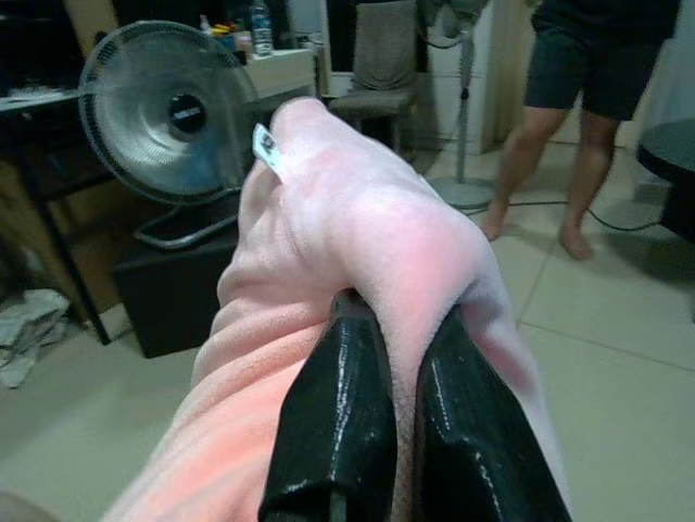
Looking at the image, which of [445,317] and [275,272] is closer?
[445,317]

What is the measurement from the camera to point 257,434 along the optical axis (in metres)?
0.098

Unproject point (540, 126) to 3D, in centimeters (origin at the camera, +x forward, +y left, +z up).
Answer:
(136.0, -57.7, 40.8)

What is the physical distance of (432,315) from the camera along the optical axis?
72mm

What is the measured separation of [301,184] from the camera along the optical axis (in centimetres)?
13.2

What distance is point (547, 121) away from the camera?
1.347m

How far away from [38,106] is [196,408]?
3.947 feet

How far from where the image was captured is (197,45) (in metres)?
1.161

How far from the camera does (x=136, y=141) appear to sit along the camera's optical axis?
43.02 inches

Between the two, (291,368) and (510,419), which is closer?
(510,419)

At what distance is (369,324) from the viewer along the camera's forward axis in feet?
0.236

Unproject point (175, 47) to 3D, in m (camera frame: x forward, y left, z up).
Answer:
(1.129, 0.447, 0.540)

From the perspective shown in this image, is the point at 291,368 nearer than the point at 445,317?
No

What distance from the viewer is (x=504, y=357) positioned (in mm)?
106

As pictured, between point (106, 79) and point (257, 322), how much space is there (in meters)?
1.157

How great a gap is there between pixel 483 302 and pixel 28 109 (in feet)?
4.124

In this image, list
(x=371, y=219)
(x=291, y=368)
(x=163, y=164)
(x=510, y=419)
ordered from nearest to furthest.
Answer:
1. (x=510, y=419)
2. (x=371, y=219)
3. (x=291, y=368)
4. (x=163, y=164)

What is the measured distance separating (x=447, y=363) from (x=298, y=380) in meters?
0.022

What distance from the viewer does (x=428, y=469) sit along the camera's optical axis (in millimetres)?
61

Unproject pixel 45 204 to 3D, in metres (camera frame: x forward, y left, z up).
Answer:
(1.111, 0.766, 0.138)

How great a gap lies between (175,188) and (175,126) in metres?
0.156

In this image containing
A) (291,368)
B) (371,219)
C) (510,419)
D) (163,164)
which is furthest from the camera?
(163,164)
